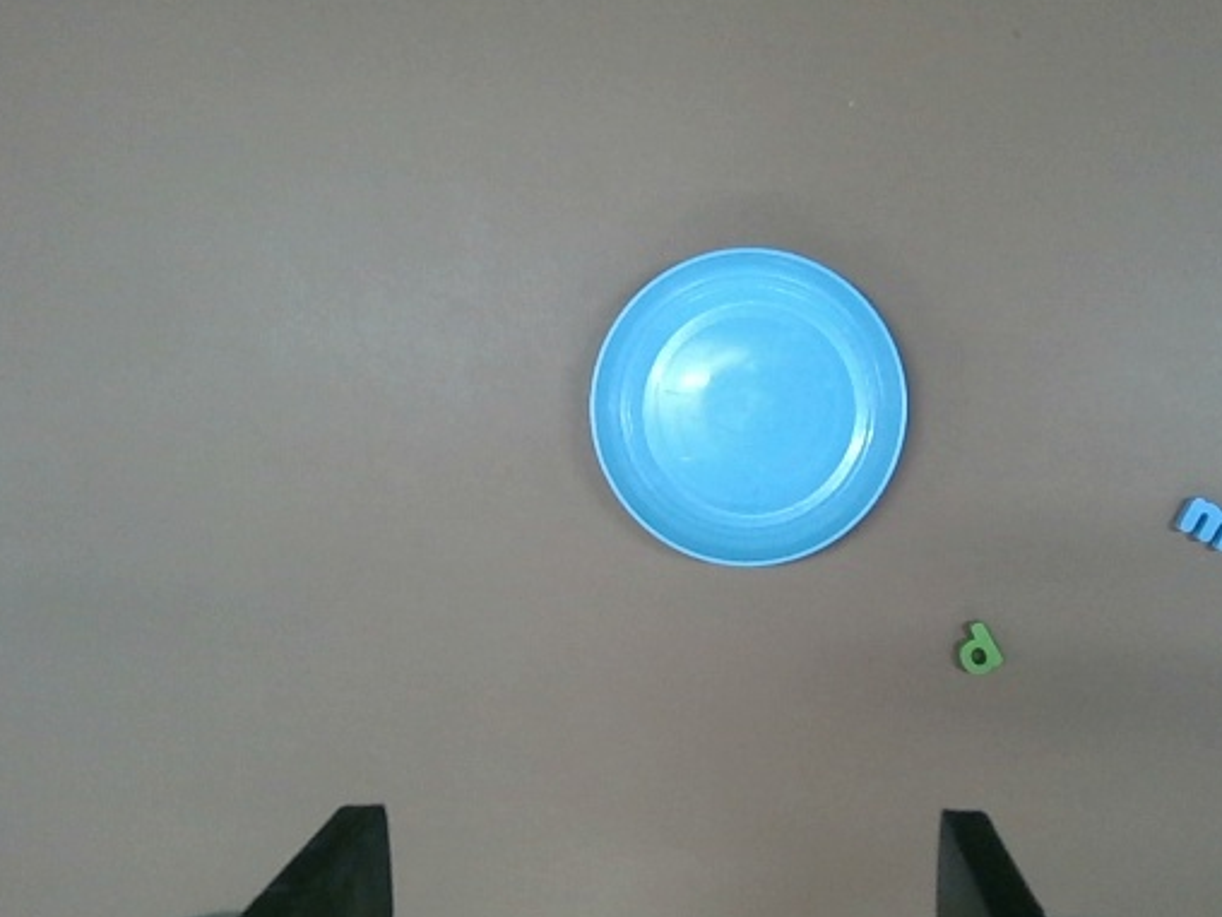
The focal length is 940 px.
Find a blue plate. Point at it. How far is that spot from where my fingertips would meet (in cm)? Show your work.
Where the fingertips would meet: at (663, 863), depth ≈ 16.4 cm
Blue plate: at (749, 386), depth ≈ 60.5 cm
Ahead = object depth - fingertip depth = 60.5 - 16.4 = 44.1 cm
Right of the fingertips ≈ 2.8 cm
Down from the fingertips ≈ -14.3 cm
Straight-line distance = √(ahead² + right² + down²) = √(44.1² + 2.8² + (-14.3)²) = 46.4 cm
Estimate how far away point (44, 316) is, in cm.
62.3
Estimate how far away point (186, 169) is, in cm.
60.9
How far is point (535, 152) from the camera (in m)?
0.600
